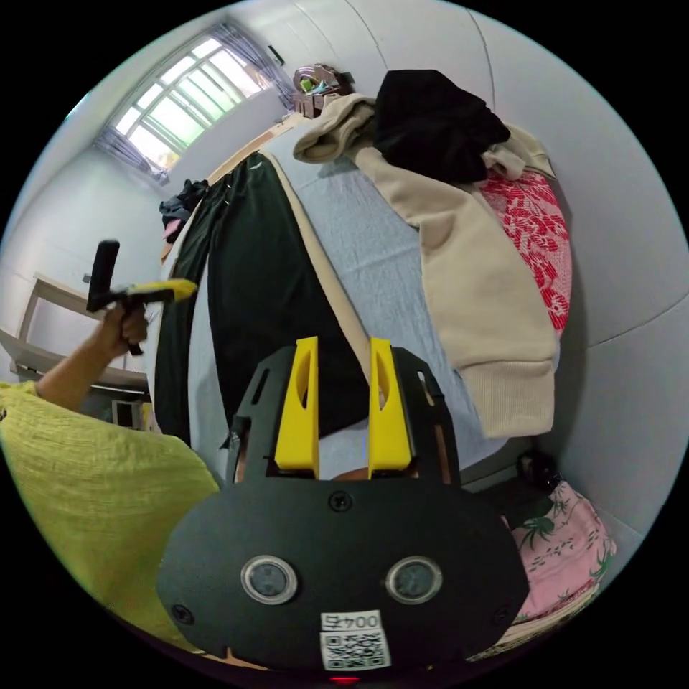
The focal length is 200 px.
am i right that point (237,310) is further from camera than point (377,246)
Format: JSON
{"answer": true}
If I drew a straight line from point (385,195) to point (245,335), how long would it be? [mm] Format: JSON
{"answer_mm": 412}
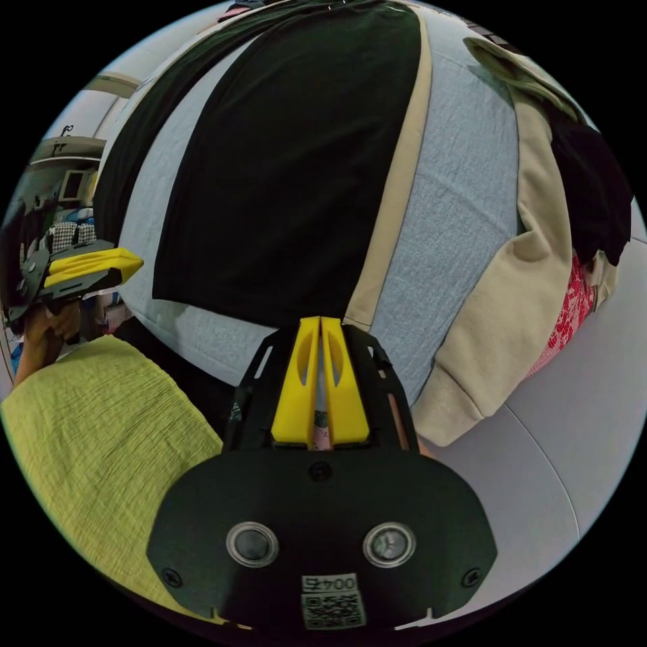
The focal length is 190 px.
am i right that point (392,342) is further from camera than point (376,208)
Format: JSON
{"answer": true}
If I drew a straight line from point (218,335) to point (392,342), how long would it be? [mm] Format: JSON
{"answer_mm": 253}
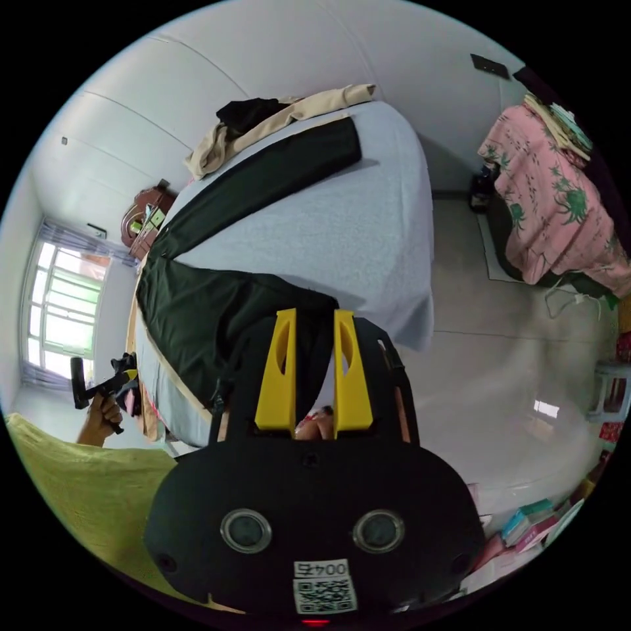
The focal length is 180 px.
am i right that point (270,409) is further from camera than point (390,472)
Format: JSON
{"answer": true}
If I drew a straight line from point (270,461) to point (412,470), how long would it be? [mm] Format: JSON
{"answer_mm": 43}
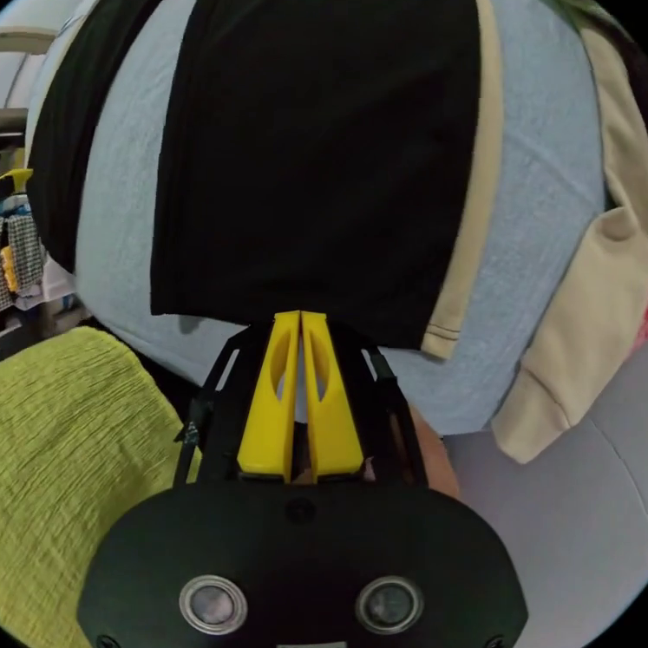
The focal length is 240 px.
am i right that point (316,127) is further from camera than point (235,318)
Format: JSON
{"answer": false}
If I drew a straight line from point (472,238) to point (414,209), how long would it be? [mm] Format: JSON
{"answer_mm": 58}
